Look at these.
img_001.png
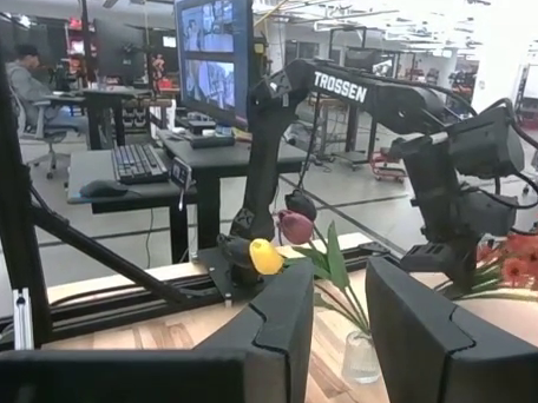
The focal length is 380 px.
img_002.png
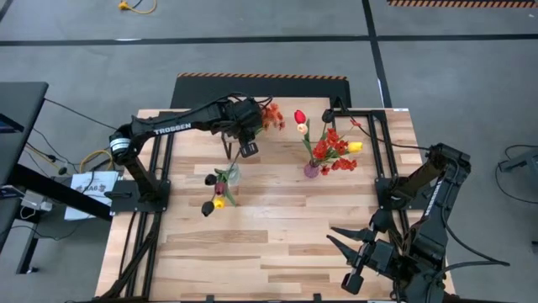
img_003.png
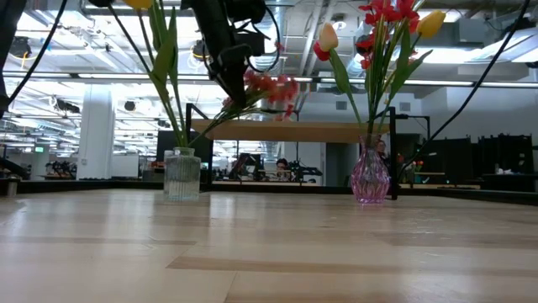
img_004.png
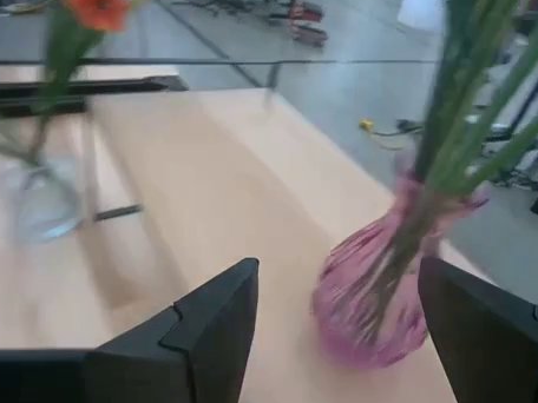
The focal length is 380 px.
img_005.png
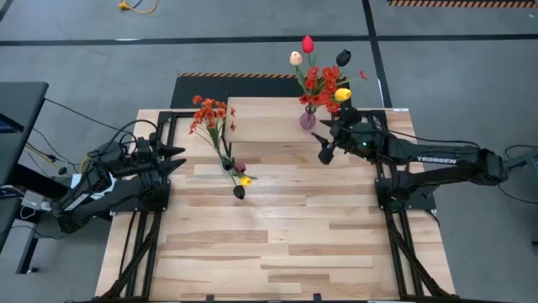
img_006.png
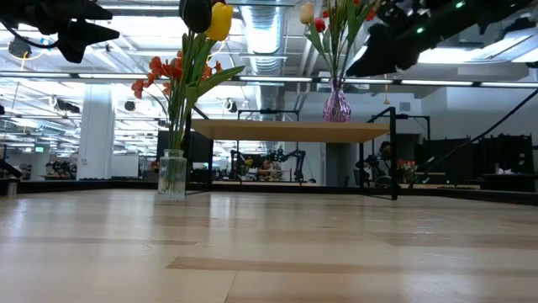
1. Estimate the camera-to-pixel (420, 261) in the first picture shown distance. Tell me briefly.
Around 0.44 m.
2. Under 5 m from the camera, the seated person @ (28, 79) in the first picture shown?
Yes.
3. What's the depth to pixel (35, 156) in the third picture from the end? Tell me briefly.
Around 0.40 m.
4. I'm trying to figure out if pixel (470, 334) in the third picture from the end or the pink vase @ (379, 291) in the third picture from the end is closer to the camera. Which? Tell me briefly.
Pixel (470, 334) in the third picture from the end is closest.
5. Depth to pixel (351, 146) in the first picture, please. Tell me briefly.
Its depth is about 5.22 m.
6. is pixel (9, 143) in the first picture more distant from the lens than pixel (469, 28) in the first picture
No.
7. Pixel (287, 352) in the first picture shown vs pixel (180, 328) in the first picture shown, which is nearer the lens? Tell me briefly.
pixel (287, 352) in the first picture shown
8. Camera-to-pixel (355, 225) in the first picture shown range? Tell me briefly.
I'd estimate 3.35 m.
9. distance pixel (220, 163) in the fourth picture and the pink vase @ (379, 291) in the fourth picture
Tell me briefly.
Best guess: 0.19 m.
